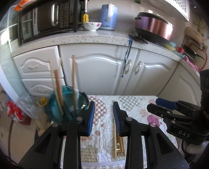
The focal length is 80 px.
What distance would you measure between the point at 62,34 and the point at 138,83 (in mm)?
621

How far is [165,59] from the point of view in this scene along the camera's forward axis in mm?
431

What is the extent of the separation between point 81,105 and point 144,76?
1.650ft

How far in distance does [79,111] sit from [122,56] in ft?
1.188

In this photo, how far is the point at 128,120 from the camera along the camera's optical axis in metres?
0.074

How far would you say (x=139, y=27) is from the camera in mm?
463

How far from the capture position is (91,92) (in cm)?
63.7

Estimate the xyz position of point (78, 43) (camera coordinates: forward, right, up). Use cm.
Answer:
(35.2, -12.5, 20.9)

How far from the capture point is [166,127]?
0.275 meters

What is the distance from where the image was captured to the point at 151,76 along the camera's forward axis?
54.5cm

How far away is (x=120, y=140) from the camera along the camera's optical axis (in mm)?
245

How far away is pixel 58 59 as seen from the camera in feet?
1.281

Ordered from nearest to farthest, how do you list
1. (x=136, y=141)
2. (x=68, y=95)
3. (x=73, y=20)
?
(x=136, y=141) → (x=68, y=95) → (x=73, y=20)

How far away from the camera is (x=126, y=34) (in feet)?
1.555

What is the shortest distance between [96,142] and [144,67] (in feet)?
1.686

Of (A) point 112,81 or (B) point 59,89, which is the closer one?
(B) point 59,89

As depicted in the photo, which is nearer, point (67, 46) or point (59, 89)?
point (59, 89)

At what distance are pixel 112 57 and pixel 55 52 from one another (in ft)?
1.047

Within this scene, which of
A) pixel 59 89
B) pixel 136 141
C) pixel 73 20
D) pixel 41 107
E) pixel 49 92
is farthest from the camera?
pixel 49 92

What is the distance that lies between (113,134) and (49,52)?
0.507m

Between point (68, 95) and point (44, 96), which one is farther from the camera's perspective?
point (44, 96)

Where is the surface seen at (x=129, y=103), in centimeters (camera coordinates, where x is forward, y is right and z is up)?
(37.6, 12.7, -9.3)

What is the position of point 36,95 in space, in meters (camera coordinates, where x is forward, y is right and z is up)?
(0.573, -0.645, -0.102)
